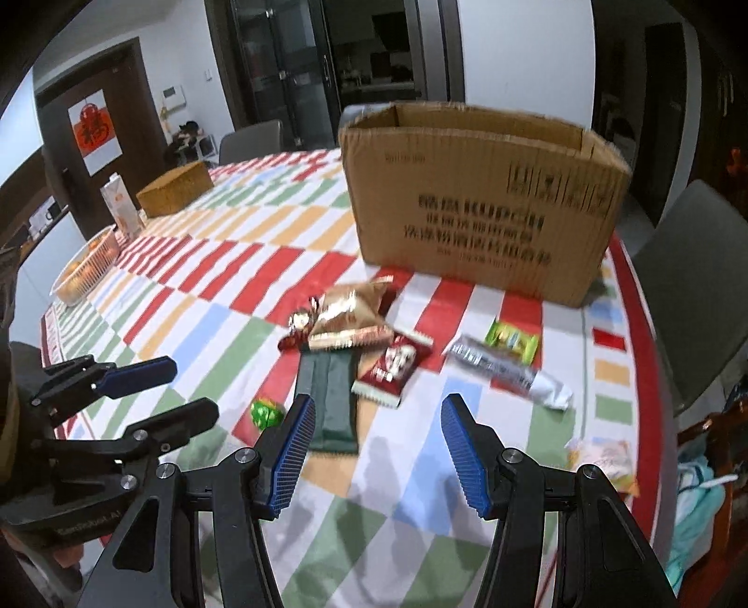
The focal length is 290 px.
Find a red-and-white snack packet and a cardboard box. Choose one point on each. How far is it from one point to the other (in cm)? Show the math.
Red-and-white snack packet: pixel (383, 385), depth ~ 20.1 cm
Cardboard box: pixel (510, 201), depth ~ 18.5 cm
Offset in the image plane ~ 16.4 cm
Depth offset = 20.1 - 18.5 = 1.6 cm
Straight-line distance = sqrt(offset in the image plane**2 + depth offset**2) = sqrt(16.4**2 + 1.6**2) = 16.5 cm
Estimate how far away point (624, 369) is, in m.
0.183
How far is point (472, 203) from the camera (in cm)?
20.2
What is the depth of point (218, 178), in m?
0.715
